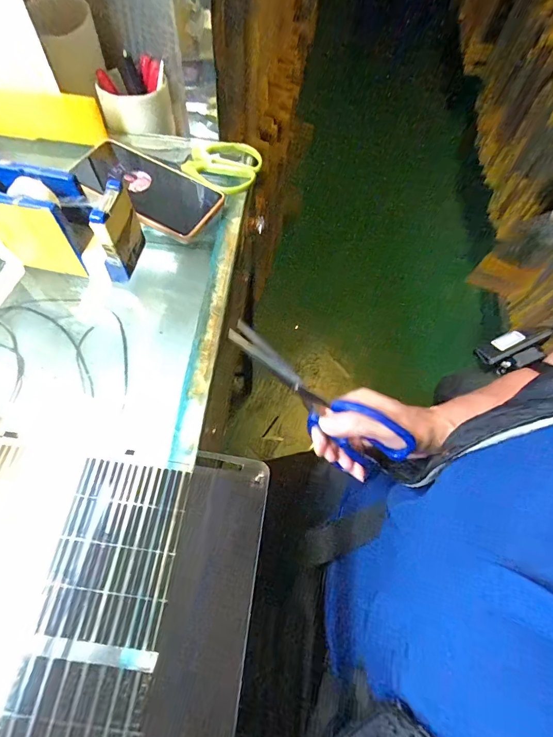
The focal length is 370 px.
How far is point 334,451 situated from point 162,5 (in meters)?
0.50

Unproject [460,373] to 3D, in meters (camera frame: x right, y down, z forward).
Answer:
(0.530, 0.018, 1.091)

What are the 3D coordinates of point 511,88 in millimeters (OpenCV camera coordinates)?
(737, -882, 1192)

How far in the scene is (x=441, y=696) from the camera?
0.20 metres

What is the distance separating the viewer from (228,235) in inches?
15.07

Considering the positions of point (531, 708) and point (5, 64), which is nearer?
point (531, 708)

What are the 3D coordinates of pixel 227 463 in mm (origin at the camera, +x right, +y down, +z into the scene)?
(-39, 74, 284)

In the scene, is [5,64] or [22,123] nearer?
[5,64]

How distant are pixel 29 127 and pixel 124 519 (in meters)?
0.45

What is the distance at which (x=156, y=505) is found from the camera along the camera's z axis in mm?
267

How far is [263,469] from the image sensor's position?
0.29m

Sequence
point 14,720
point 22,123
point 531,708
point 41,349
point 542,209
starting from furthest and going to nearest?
point 542,209 > point 41,349 > point 22,123 > point 14,720 > point 531,708

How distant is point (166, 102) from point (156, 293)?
0.23 metres

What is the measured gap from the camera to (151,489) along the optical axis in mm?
271

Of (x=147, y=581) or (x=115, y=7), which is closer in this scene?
(x=147, y=581)

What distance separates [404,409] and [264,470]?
13.7 cm

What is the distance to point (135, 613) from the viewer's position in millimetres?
239

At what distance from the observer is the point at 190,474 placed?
27.8 cm

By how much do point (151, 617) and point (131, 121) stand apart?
1.647 feet

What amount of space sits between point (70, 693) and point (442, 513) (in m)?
0.26

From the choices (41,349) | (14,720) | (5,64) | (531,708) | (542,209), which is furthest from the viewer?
(542,209)

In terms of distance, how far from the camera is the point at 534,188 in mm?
1040

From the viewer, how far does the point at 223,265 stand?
368 millimetres
